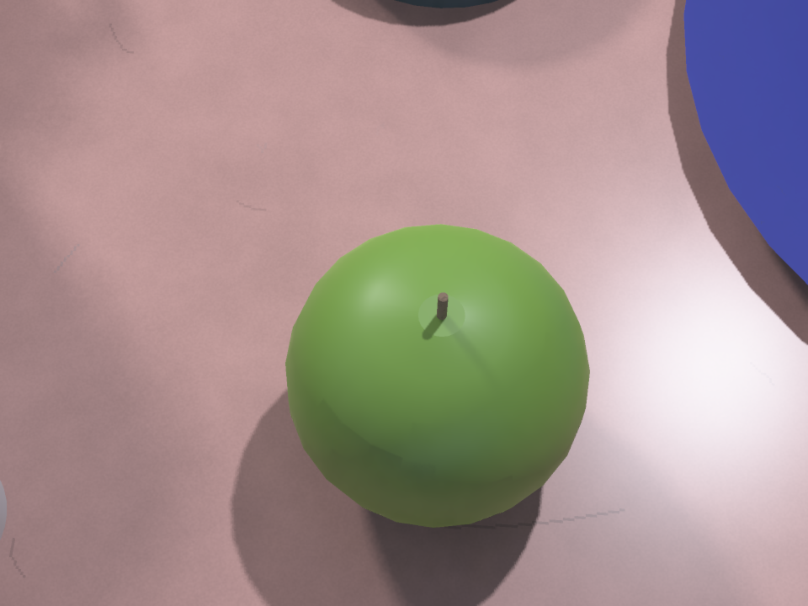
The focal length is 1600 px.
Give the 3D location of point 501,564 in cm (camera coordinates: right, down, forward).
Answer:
(2.7, 7.1, 43.8)

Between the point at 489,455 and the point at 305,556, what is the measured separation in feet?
0.25

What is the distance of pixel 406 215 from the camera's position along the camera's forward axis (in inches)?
19.08

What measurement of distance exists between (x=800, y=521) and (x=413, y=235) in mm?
137

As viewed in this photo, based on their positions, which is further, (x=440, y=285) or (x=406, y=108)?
(x=406, y=108)

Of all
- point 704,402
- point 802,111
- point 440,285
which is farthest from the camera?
point 802,111

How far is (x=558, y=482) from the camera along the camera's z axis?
1.471 ft

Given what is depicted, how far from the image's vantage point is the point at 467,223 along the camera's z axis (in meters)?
0.48

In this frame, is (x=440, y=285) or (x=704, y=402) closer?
(x=440, y=285)

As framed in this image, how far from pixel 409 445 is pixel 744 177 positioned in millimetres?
151

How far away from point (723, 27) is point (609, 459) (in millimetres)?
145

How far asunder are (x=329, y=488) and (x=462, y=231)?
8.6 cm

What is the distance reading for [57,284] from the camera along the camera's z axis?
0.47m

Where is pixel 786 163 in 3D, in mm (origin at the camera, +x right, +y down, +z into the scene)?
(115, -42, 480)

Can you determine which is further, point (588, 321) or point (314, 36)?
point (314, 36)

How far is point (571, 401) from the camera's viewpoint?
40.1 cm

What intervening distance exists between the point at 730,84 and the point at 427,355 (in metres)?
0.16

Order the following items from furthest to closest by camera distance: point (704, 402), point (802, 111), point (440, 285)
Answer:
point (802, 111)
point (704, 402)
point (440, 285)

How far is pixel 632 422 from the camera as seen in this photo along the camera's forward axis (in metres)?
0.46

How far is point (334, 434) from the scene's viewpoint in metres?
0.40

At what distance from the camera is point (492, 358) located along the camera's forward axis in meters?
0.39

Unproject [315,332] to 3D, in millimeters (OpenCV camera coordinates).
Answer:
(-22, 7, 400)

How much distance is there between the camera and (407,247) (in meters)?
0.40
